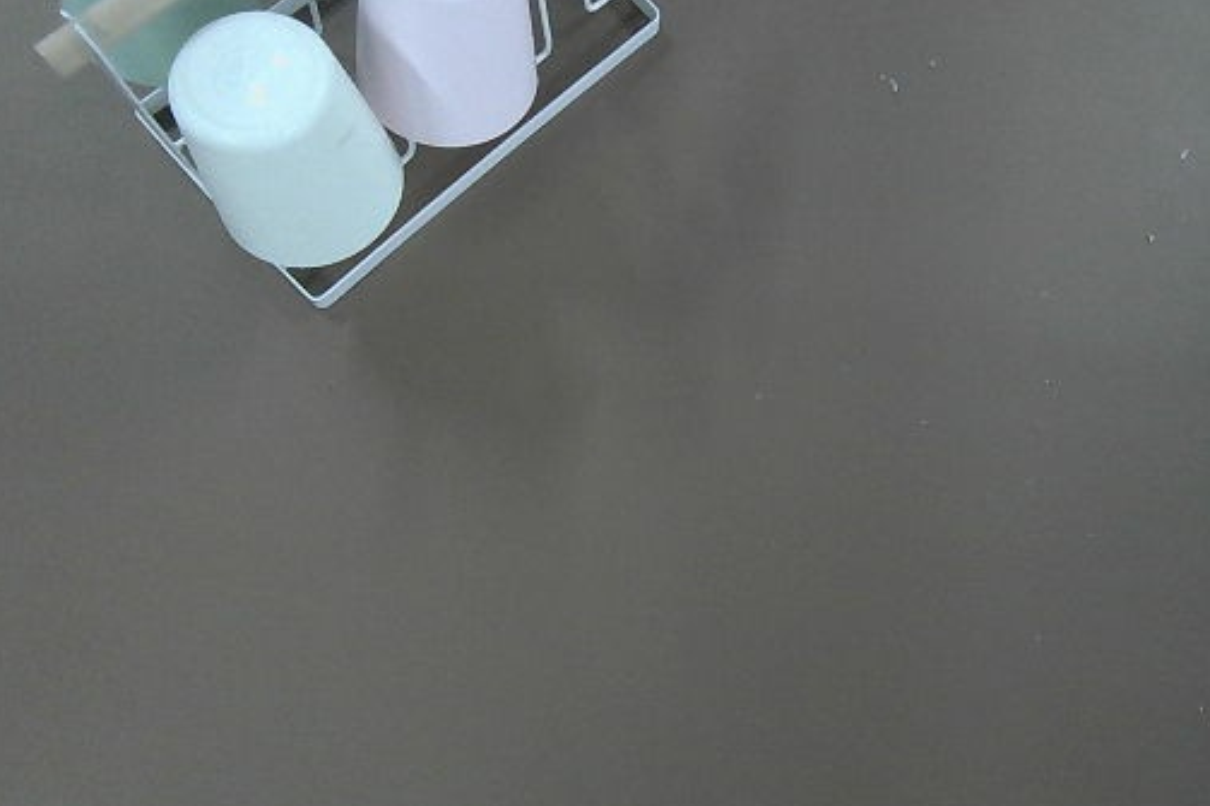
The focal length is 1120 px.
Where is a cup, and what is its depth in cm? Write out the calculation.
Position in the image: (297, 162)
Endpoints: (221, 20), (346, 256)
Size in the image = √((346 − 221)² + (256 − 20)²) = 267 px
True size ≈ 10.2 cm
Depth = focal length × true size ÷ size in the image = 1120 × 10.2 ÷ 267 = 42.8 cm
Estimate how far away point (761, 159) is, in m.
0.584
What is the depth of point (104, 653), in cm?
49.3
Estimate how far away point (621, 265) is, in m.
0.562
